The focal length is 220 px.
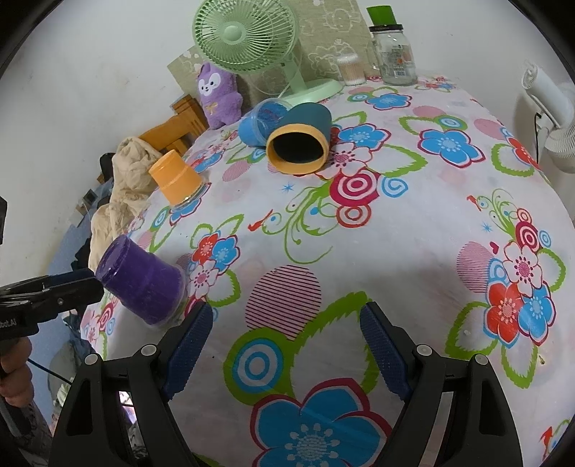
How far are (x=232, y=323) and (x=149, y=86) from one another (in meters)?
0.86

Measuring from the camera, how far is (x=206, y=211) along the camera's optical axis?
11.00 inches

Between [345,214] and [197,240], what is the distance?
0.17m

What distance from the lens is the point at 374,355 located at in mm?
89

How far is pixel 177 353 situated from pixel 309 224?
0.15m

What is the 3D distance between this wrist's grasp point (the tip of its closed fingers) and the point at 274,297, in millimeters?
32

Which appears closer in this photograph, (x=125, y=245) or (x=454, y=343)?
(x=454, y=343)

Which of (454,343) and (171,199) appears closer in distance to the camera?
(454,343)

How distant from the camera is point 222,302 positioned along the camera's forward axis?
17.6 cm

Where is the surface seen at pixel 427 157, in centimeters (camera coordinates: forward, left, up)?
(17.8, -14.4, 9.0)

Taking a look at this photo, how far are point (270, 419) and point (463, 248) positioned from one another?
169mm

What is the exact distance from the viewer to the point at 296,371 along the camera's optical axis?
120mm

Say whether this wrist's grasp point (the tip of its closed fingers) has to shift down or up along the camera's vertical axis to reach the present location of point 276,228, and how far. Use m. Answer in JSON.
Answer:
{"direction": "up", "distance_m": 0.052}

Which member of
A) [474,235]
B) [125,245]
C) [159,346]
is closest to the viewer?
[159,346]

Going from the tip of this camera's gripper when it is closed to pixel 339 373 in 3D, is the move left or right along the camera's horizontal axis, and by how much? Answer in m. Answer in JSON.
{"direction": "right", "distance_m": 0.030}

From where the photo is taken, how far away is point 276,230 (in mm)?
201

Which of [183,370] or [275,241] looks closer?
[183,370]

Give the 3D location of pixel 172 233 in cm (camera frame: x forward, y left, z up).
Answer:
(28.7, 16.2, 1.8)

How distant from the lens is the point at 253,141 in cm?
30.8

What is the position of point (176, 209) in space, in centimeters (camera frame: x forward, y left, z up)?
(32.8, 17.8, 6.0)

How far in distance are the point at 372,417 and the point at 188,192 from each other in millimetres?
341

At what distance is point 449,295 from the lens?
106 millimetres

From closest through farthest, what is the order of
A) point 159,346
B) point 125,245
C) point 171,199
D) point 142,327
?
point 159,346 < point 125,245 < point 142,327 < point 171,199

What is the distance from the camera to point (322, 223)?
18.3 cm

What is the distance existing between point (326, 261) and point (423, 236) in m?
0.07

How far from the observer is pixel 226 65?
1.109ft

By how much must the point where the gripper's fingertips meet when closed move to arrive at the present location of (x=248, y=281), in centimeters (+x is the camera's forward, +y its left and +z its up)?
(4.8, 3.2, 0.7)
